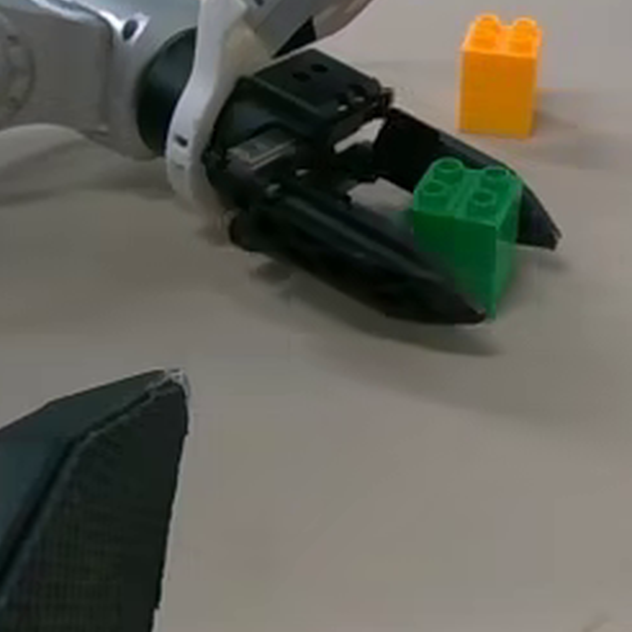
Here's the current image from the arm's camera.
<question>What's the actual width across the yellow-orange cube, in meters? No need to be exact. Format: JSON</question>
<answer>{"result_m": 0.03}</answer>
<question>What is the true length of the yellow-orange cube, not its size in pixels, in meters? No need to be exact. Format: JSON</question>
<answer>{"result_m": 0.05}</answer>
